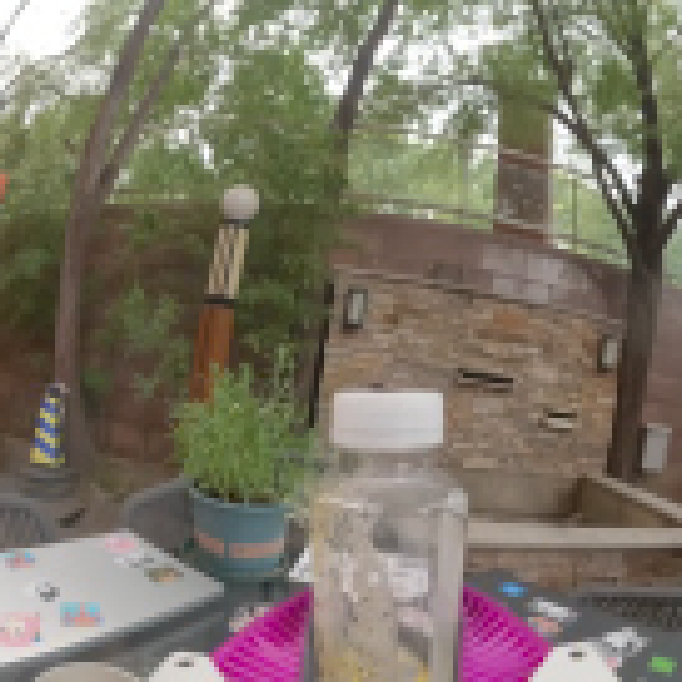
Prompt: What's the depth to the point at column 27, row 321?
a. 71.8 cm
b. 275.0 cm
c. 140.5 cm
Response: b

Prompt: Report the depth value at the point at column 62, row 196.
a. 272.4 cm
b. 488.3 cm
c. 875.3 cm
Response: a

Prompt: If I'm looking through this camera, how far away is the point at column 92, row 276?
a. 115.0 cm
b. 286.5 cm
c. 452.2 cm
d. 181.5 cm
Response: b

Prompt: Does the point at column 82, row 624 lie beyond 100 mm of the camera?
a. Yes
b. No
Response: a

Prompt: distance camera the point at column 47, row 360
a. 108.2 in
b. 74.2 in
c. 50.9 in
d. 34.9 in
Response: a

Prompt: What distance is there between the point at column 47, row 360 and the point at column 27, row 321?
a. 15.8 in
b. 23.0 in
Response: a

